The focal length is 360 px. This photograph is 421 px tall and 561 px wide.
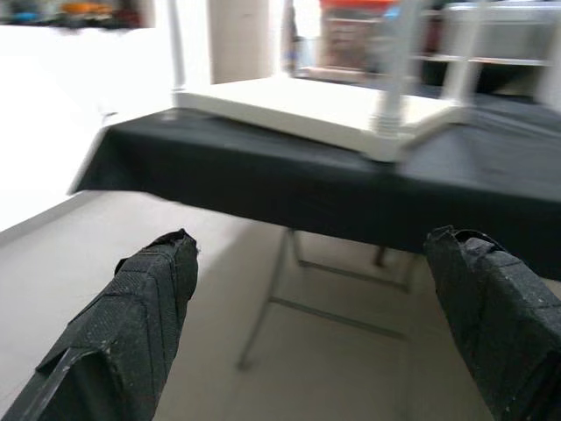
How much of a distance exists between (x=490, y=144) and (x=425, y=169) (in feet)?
0.556

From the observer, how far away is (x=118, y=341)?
61mm

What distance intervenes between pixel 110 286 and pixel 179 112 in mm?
630

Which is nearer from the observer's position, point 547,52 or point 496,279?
point 496,279

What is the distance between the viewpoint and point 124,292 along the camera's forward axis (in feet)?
0.231

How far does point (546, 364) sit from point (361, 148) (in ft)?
1.357

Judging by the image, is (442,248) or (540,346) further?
(442,248)

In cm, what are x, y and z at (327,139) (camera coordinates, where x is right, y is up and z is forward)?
(6.6, 9.9, 50.4)

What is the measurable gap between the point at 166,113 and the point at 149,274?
628 mm

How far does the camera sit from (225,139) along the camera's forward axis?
503 mm

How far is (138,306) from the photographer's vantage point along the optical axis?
0.225 feet

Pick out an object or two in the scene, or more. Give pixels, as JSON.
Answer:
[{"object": "white tabletop", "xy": [307, 105]}]

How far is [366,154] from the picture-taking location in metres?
0.449

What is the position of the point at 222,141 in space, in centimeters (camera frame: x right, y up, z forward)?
(-8.4, 9.4, 49.7)

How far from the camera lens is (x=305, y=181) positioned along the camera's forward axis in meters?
0.445

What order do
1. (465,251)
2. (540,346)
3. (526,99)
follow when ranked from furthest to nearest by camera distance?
(526,99) > (465,251) > (540,346)

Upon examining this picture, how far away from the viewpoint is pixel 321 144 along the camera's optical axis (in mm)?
498

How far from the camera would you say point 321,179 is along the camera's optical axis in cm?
43.7
